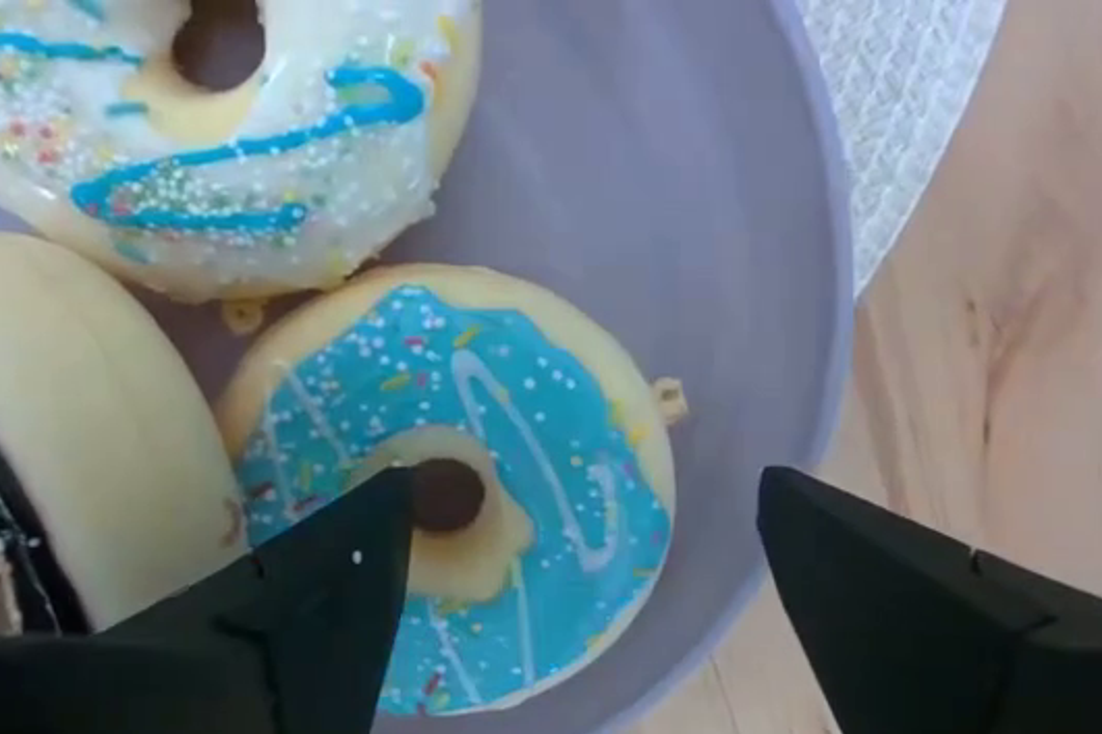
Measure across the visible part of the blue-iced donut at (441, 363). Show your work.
True span ≈ 7.4 cm
Edges: (324, 300), (598, 652)
Span in pixels = √((598 - 324)² + (652 - 300)²) = 446 px
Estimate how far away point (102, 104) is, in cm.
9.3
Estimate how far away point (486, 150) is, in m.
0.122
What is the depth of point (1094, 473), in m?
0.143
